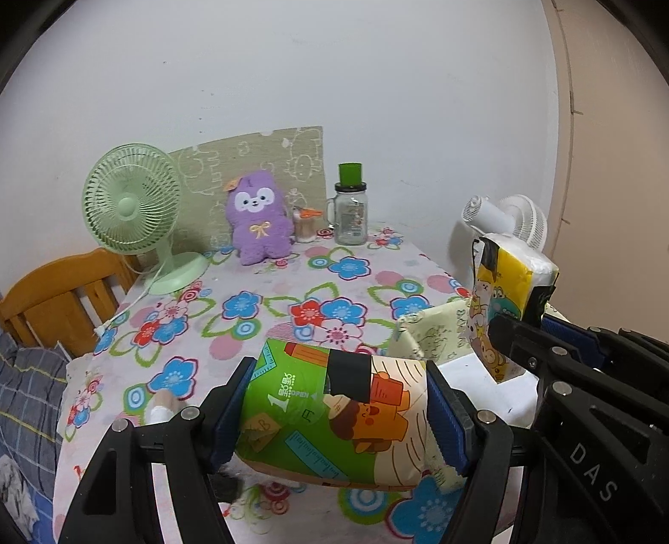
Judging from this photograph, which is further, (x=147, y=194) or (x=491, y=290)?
(x=147, y=194)

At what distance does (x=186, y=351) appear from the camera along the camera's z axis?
1.097 feet

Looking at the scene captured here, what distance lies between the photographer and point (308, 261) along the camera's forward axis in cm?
54.9

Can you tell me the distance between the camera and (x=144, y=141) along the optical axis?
466 millimetres

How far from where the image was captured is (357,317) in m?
0.39

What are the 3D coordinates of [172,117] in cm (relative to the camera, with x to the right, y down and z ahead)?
(-38.9, -38.4, 46.5)

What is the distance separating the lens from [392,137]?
649 millimetres

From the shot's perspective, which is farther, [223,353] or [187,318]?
[187,318]

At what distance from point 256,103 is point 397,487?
69.4 centimetres

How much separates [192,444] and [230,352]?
305 millimetres

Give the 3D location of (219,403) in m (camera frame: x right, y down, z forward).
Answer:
(-0.040, 0.044, 0.076)

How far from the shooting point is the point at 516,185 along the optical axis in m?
0.83

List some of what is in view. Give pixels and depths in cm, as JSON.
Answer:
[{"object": "yellow tissue pack", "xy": [506, 289], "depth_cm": 10.7}, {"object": "bench", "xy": [265, 293], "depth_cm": 45.7}, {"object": "green fan", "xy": [133, 206], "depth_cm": 34.7}, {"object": "pale yellow fabric box", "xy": [436, 331], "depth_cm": 24.7}, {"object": "green-and-cream tissue pack", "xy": [334, 415], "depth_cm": 8.3}]

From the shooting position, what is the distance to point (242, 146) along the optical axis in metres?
0.56

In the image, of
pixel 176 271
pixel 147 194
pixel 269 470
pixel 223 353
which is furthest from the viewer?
pixel 176 271

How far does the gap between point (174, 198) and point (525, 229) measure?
0.86 metres

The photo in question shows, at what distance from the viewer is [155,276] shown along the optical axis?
0.48 m

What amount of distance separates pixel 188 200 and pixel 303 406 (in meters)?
0.65
